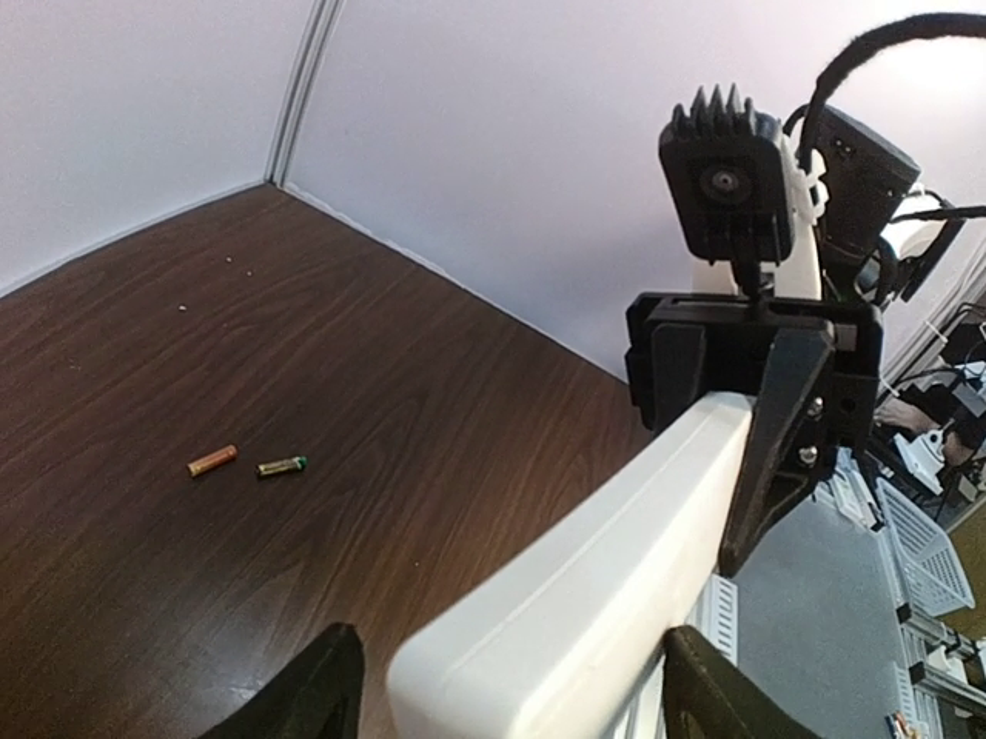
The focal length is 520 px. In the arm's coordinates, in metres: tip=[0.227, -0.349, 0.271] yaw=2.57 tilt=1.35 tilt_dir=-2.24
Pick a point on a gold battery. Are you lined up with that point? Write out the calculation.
Gold battery: pixel (207, 462)
Going straight down, the gripper lands at: (511, 653)
Offset right in the image ≈ -0.154 m
Offset up in the image ≈ 0.202 m
Image right, in the arm's axes = (cos(yaw), sin(yaw)) = (cos(2.57), sin(2.57)) = (-0.841, 0.541)
Image up, in the arm's axes = (-sin(yaw), cos(yaw)) = (-0.541, -0.841)
Move = offset right · image right + offset up · image up = -0.154 · (-0.841, 0.541) + 0.202 · (-0.541, -0.841) = (0.020, -0.253) m
Target = tip + move = (0.227, -0.349) + (0.020, -0.253) = (0.247, -0.602) m
Distance to move = √(0.020² + (-0.253)²) = 0.254 m
Lined up (within 0.02 m)? 0.254 ≥ 0.02, so no
